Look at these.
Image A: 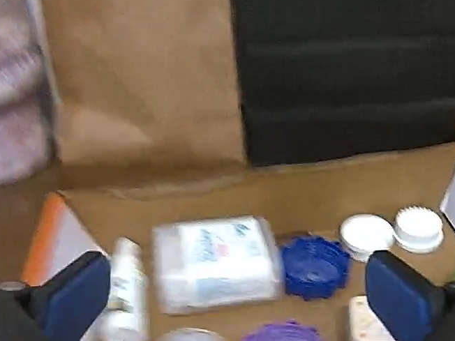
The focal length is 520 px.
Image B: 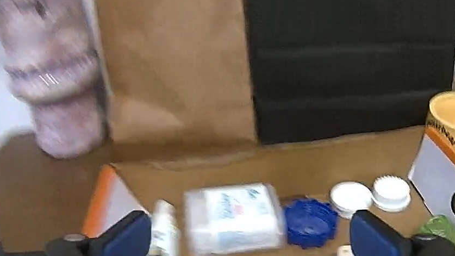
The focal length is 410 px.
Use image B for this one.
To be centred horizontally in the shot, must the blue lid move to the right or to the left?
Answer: left
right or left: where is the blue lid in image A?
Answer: right
